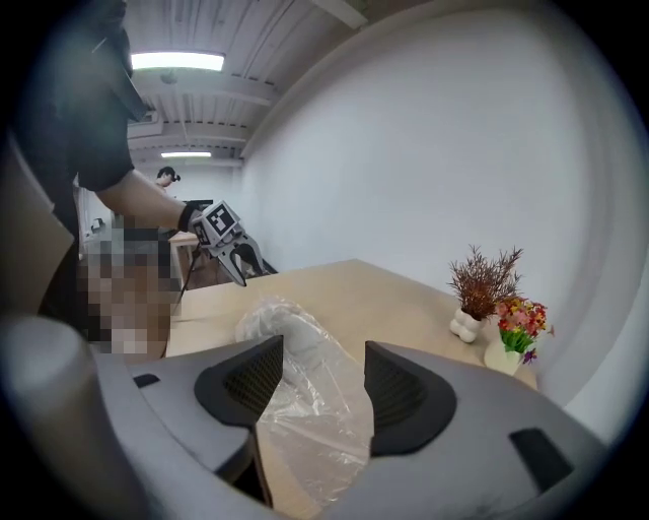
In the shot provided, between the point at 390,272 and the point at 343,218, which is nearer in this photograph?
the point at 390,272

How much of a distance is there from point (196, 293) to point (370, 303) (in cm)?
65.5

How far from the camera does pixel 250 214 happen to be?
10.131 feet

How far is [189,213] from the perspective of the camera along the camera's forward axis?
0.283 meters

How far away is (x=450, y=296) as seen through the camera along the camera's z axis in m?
0.621

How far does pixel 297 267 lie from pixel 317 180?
99.9 centimetres

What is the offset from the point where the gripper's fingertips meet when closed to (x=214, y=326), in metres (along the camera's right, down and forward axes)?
(-0.297, 0.124, 0.233)

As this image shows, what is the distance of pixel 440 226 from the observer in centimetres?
66.3

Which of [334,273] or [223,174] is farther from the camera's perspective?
[223,174]

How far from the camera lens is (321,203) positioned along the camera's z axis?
133.0cm

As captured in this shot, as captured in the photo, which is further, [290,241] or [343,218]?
[290,241]

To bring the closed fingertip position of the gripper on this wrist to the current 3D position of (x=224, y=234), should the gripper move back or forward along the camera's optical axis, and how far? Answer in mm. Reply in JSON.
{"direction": "forward", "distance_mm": 187}

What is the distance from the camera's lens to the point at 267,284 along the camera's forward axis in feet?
1.973

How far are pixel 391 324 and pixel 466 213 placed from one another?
0.630m

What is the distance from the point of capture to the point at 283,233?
198.9cm

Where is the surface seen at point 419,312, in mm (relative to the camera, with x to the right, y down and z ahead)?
(336, 188, 495)

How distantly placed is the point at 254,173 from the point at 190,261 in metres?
2.082

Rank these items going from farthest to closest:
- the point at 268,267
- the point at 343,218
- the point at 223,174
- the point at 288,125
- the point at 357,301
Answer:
the point at 223,174 > the point at 268,267 > the point at 288,125 > the point at 343,218 > the point at 357,301

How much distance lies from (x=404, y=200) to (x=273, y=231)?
1934 millimetres

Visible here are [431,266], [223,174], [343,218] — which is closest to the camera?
[431,266]

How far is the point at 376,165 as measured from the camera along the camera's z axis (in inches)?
34.22

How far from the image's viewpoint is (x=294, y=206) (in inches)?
66.56

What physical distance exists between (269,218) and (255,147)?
72.85 inches

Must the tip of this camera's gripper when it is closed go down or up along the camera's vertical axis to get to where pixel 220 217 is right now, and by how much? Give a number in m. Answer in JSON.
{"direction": "up", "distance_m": 0.145}

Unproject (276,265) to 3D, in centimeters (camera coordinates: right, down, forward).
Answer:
(-79.6, 7.4, 232.5)

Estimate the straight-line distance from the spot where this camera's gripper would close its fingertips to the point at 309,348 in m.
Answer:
0.271

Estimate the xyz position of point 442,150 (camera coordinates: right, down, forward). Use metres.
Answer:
(0.585, -0.558, 0.565)
